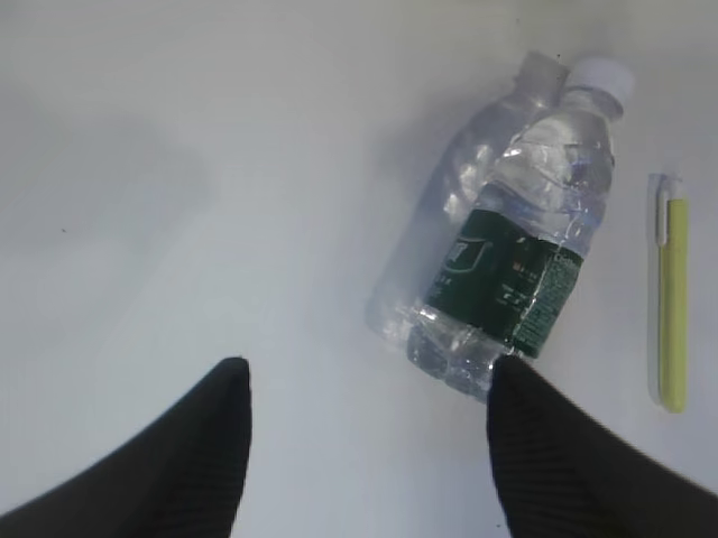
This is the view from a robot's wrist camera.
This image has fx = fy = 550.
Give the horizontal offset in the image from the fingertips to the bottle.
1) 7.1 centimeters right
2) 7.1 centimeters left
1)
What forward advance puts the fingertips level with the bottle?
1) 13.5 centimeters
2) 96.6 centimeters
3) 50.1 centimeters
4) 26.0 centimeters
1)
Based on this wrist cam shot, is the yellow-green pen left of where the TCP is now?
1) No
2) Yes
1)
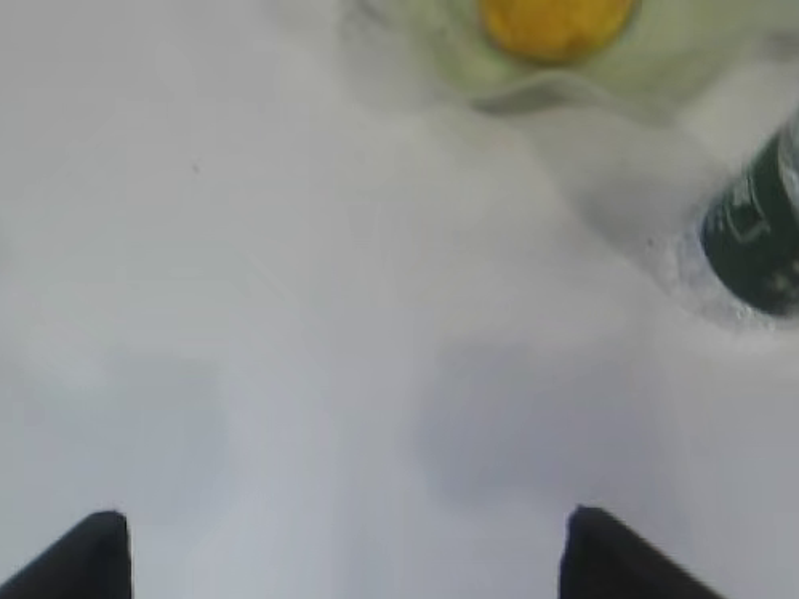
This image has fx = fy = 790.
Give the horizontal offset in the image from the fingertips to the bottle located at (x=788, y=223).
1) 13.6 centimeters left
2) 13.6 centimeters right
2)
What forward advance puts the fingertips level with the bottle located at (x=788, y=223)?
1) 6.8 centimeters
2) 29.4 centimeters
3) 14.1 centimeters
3)
